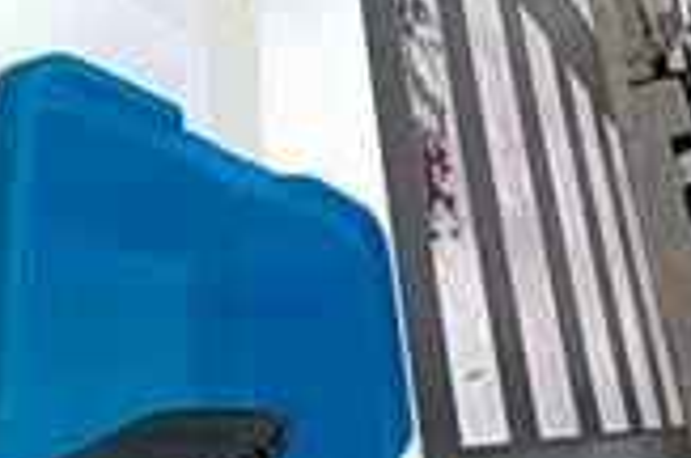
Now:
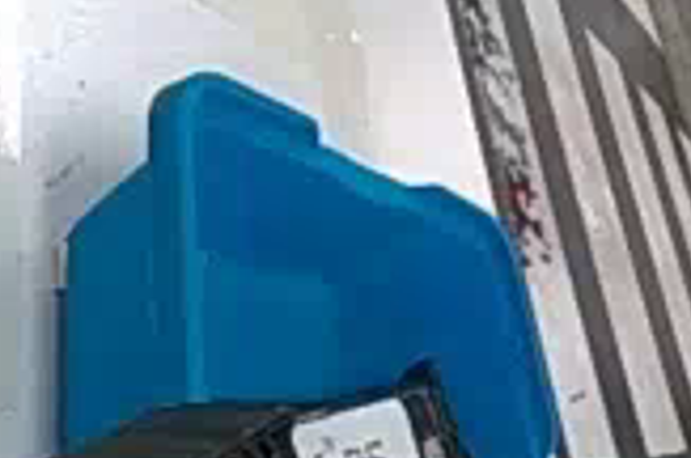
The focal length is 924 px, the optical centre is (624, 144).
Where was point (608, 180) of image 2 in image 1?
[527, 159]
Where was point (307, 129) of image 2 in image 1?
[169, 113]
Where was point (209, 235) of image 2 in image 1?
[59, 213]
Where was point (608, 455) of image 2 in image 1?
[499, 435]
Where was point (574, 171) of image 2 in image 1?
[493, 148]
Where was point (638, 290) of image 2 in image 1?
[546, 272]
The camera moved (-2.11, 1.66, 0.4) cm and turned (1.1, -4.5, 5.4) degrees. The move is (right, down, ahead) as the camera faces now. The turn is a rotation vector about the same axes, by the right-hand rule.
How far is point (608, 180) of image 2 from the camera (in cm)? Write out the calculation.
Same point in image 1: (527, 159)
Lens distortion: small
Without the rotation = (527, 159) rotated by (-1.1, 4.5, -5.4) degrees = (602, 182)
Shift in x = 602 - 608 = -6 px, too small to triangulate
Depth by eye: about 412.4 cm
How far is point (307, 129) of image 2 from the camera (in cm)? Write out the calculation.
Same point in image 1: (169, 113)
Lens distortion: small
Without the rotation = (169, 113) rotated by (-1.1, 4.5, -5.4) degrees = (256, 170)
Shift in x = 256 - 307 = -51 px
Pixels from centre = 256 - 624 = -368 px
Depth = (focal length * move right - pixels from centre * move ahead) / shift = (924 * (-2.11) - (-368) * 0.4) / (-51) = (-1949.64 - (-147.2)) / (-51) = -1802.44 / (-51) = 35.3 cm
